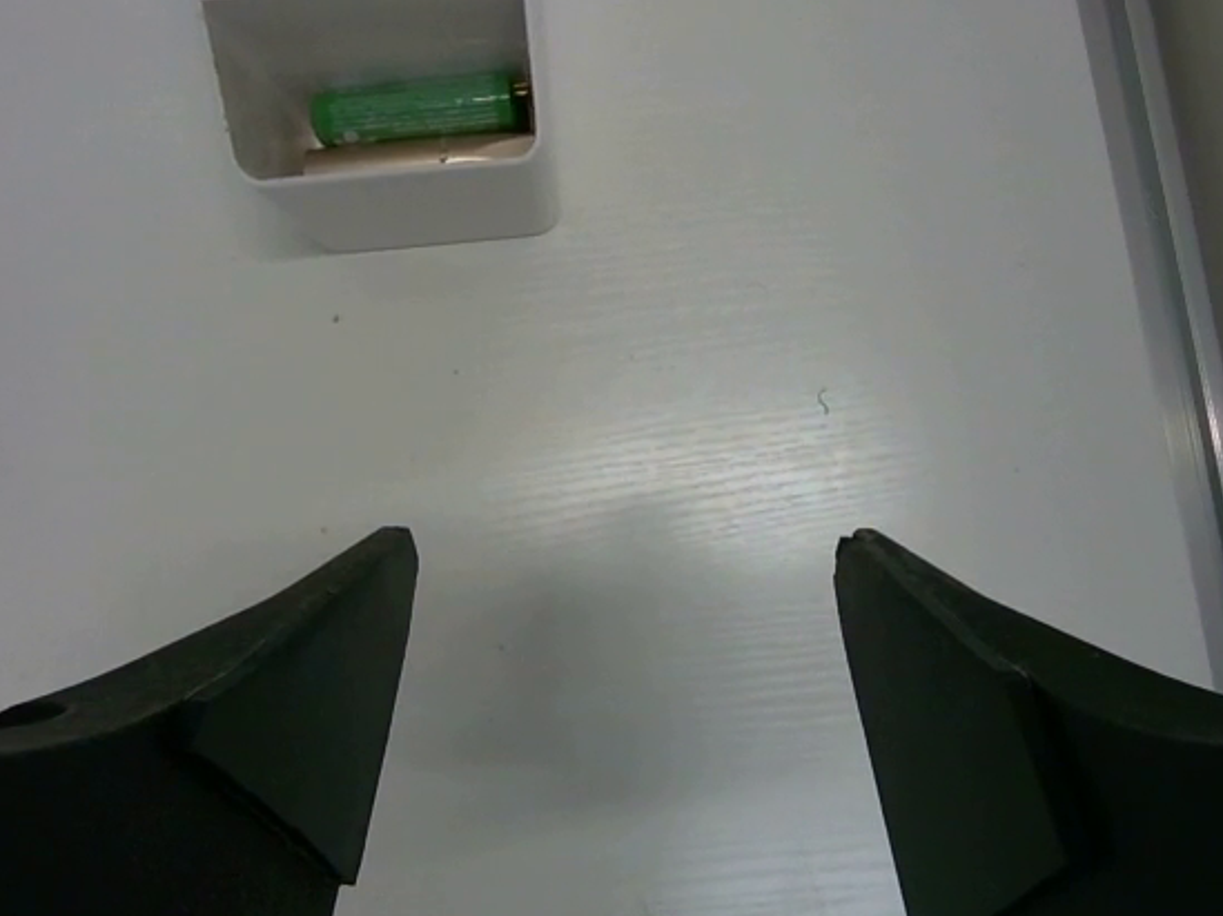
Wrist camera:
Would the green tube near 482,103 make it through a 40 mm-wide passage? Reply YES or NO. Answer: YES
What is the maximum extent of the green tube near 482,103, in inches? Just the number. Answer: 2.9
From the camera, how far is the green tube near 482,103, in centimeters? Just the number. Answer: 29.2
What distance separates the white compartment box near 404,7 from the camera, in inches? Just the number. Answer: 10.1
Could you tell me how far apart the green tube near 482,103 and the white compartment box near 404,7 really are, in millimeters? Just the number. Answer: 42
